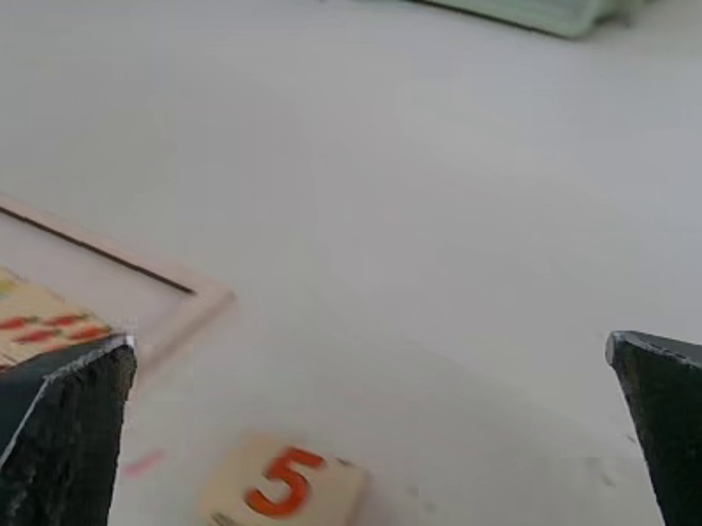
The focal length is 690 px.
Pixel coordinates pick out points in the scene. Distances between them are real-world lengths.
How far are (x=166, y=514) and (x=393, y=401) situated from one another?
0.07 metres

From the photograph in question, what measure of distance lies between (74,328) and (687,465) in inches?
6.68

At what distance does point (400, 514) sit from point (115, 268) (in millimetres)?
130

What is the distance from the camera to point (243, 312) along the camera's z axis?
0.22m

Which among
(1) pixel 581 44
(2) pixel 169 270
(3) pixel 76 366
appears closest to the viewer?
(3) pixel 76 366

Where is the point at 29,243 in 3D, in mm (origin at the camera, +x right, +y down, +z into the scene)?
(-116, -7, 239)

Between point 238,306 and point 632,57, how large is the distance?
33.8 cm

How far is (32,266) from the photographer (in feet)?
0.75

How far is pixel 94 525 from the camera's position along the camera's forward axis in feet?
0.27

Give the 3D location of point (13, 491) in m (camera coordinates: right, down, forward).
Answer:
(-0.032, 0.021, 0.061)

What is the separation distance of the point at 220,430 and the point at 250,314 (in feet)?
0.16

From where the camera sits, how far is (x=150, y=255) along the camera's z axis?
0.24 metres

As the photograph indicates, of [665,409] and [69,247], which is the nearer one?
[665,409]

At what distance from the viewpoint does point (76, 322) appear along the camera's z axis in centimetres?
20.2

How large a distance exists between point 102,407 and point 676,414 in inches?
2.84

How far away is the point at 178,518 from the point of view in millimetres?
154

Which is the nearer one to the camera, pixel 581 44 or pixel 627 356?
pixel 627 356

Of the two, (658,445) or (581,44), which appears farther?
(581,44)

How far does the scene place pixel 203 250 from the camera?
24.3cm

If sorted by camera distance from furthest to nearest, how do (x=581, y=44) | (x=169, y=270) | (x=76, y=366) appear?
(x=581, y=44) → (x=169, y=270) → (x=76, y=366)

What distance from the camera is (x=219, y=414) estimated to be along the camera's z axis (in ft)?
0.59

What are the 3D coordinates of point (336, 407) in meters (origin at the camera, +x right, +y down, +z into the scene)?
(-0.004, 0.040, 0.185)

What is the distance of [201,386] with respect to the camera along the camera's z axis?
18.9cm
